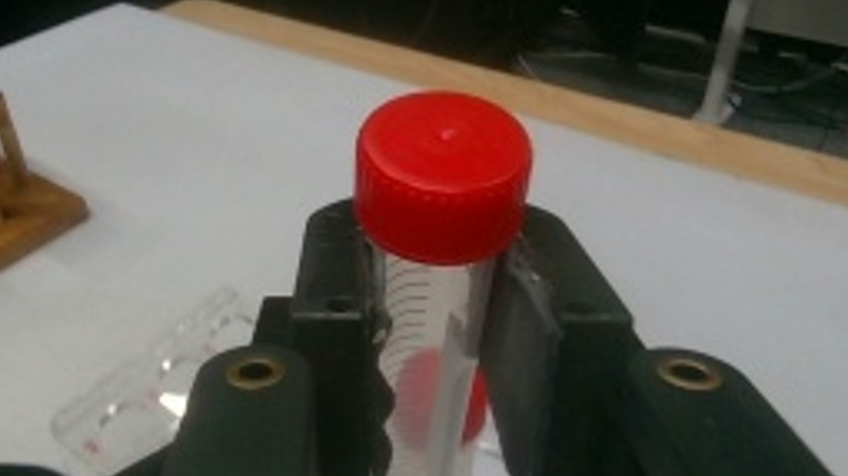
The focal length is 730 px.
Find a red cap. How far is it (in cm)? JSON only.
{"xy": [443, 144], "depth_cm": 7.2}
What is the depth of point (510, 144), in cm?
7.3
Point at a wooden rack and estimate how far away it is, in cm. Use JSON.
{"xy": [8, 214], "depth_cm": 41.0}
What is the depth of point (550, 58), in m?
2.073
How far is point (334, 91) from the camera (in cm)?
56.0
